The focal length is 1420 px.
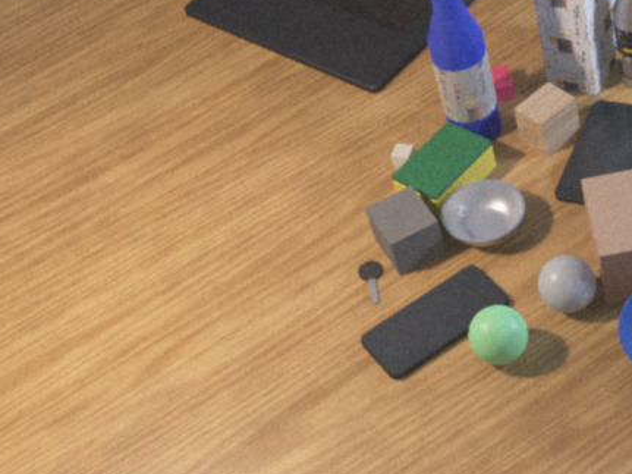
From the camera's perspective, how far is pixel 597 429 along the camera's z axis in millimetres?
1295

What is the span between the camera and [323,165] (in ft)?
5.316

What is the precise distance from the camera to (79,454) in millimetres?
1427

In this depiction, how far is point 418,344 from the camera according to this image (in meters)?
1.403

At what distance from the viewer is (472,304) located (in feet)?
4.656

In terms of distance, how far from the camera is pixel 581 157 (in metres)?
1.518

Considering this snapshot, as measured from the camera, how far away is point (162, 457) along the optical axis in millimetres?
1400

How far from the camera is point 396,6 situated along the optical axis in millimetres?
1764
